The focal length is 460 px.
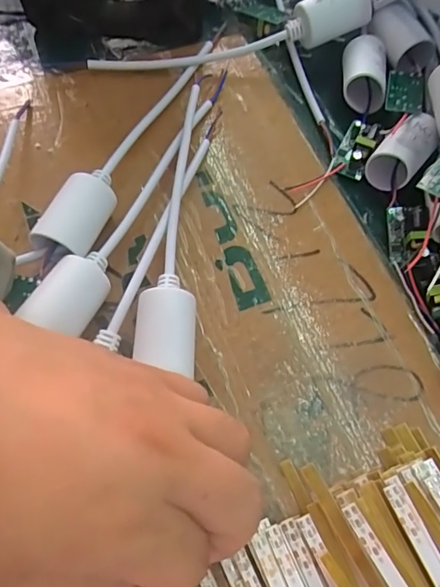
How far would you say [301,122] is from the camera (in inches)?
11.60

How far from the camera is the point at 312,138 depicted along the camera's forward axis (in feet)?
0.955

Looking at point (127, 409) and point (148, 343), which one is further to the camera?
point (148, 343)

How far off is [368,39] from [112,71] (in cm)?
16.6

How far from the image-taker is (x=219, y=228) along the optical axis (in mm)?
258

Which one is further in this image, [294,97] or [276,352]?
[294,97]

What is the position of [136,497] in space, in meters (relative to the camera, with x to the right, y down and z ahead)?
(-0.024, 0.059, 0.131)

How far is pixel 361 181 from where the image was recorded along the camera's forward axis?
0.912 feet

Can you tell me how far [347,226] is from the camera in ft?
0.866

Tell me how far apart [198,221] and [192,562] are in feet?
0.557

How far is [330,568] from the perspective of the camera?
182 mm

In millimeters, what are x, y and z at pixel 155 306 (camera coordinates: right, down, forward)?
(-30, 6, 214)

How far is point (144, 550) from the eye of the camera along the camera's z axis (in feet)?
0.439

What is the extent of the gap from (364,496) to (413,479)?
0.021m

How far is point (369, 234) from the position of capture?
26.6cm

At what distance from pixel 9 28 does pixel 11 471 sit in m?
0.313

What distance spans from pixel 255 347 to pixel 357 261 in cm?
7.7

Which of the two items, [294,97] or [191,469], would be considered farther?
[294,97]

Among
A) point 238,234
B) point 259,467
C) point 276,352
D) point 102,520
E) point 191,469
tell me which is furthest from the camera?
point 238,234

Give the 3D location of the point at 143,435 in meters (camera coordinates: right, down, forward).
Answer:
(-0.024, 0.045, 0.146)

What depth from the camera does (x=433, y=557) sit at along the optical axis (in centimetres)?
17.4

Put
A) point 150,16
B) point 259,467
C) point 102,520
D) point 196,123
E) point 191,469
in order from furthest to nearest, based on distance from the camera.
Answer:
1. point 150,16
2. point 196,123
3. point 259,467
4. point 191,469
5. point 102,520
